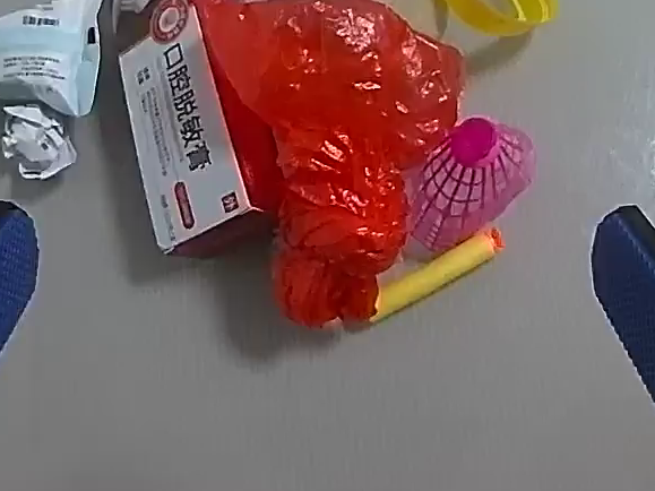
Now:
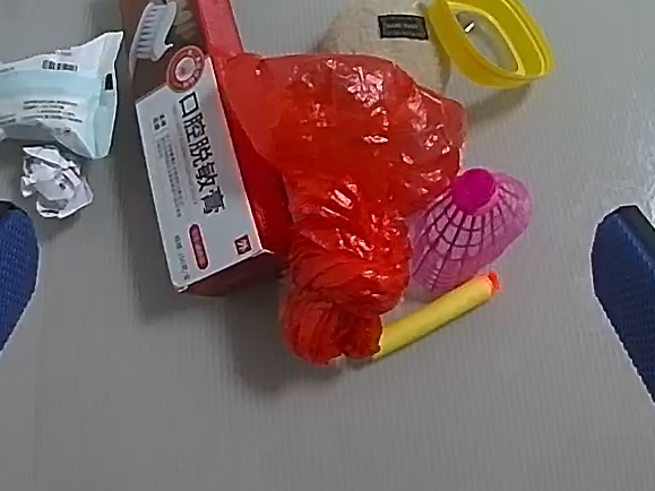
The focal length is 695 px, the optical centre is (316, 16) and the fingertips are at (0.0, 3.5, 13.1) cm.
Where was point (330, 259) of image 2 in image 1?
[323, 216]
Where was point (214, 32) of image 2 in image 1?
out of view
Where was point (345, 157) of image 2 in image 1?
[336, 107]
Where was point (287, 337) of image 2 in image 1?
[280, 300]
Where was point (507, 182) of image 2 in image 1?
[509, 133]
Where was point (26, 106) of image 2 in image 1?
[6, 64]
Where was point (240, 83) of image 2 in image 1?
[225, 30]
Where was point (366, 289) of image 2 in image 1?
[361, 248]
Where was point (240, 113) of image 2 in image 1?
[225, 63]
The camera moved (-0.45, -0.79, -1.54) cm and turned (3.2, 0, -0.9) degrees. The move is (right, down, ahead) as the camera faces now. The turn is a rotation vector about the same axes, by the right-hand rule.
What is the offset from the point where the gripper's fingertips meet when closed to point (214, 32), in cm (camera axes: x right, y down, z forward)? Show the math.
Match in image 1: out of view, so can't triangulate
Estimated depth ≈ 35.8 cm
Right of the camera = (x - centre x) × depth / focal length = (214 - 316) × 35.8 / 695 = -5.3 cm
Down from the camera = (y - centre y) × depth / focal length = (32 - 16) × 35.8 / 695 = 0.8 cm
From the fingertips = (right, down, depth) - fingertips = (-5.3, 0.8, 35.8) - (0.0, 3.5, 13.1) = (-5.3, -2.7, 22.7) cm
Is that point where the fingertips would close? no
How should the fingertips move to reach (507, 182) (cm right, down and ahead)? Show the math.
Match in image 1: (509, 133)
Lens distortion: small
Without the rotation = (509, 133) rotated by (-3.2, 0, 0.9) degrees = (509, 176)
Shift in y = 176 - 182 = -6 px, too small to triangulate
Estimated depth ≈ 29.5 cm
Right of the camera ≈ 8.5 cm
Down from the camera ≈ 7.4 cm
From the fingertips = (right, down, depth) - fingertips = (8.5, 7.4, 29.5) - (0.0, 3.5, 13.1) = (8.5, 3.9, 16.4) cm
Is that point where the fingertips would close? no
